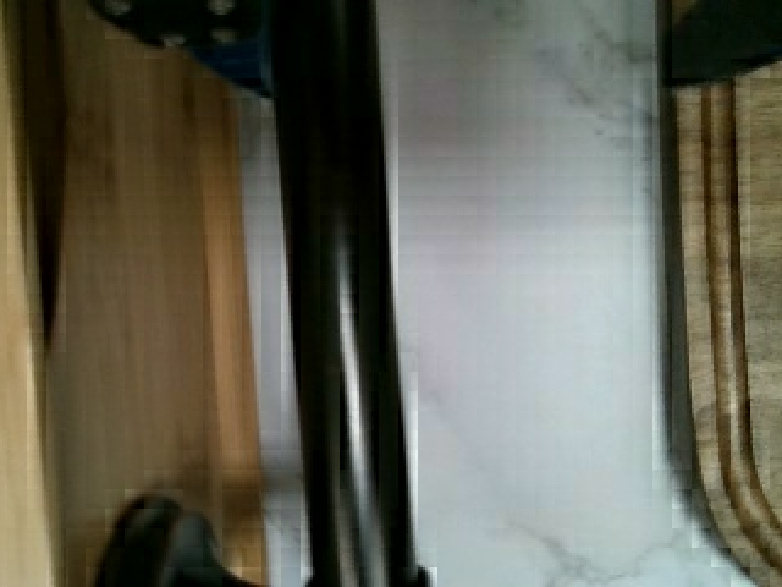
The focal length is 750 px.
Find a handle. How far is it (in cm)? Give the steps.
Location: (338, 304)
Edges: (292, 298), (392, 290)
Size in pixels = √((392 − 292)² + (298 − 290)²) = 100 px
True size ≈ 2.0 cm
Distance = focal length × true size / size in pixels = 750 × 2.0 / 100 = 15.0 cm
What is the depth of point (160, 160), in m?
0.18
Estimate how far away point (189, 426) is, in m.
0.19
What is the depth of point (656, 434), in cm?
21.9
